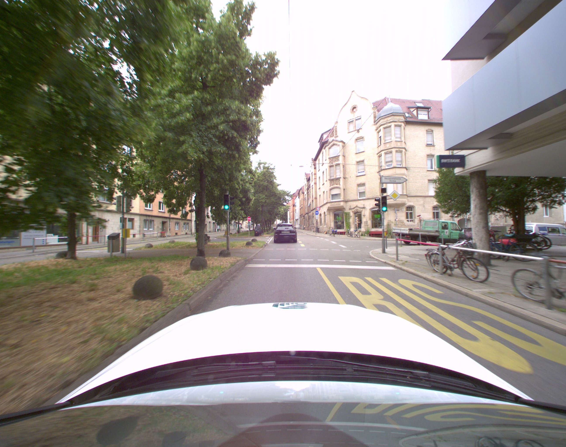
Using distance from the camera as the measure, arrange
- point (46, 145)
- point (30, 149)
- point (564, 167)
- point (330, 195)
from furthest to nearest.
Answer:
1. point (330, 195)
2. point (564, 167)
3. point (30, 149)
4. point (46, 145)

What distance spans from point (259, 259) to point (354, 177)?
25.6m

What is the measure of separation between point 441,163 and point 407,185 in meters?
22.4

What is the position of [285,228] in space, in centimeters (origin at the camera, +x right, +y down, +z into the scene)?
(-7, 52, 1702)

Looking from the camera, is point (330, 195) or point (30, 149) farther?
point (330, 195)

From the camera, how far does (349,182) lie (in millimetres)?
31311

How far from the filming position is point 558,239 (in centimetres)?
1821

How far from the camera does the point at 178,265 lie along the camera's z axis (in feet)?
22.5

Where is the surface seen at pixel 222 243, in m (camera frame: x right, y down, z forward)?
(-4.55, 1.52, 15.05)

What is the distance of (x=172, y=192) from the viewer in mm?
15326

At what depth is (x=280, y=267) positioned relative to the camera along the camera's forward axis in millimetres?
7499

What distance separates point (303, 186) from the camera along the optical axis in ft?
220

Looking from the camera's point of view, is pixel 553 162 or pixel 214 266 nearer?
pixel 214 266

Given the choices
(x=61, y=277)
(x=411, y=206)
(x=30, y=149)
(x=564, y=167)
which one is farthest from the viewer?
(x=411, y=206)

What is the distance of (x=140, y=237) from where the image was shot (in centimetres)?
2683

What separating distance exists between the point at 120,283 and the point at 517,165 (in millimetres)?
11958

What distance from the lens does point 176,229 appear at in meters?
36.6

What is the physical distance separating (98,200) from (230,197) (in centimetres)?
805

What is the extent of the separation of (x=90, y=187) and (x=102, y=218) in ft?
1.72

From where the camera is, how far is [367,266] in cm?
789

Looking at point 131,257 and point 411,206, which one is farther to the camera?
point 411,206

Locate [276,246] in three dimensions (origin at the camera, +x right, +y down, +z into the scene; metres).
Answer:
(-0.71, 1.67, 15.01)

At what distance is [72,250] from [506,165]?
16.0 m
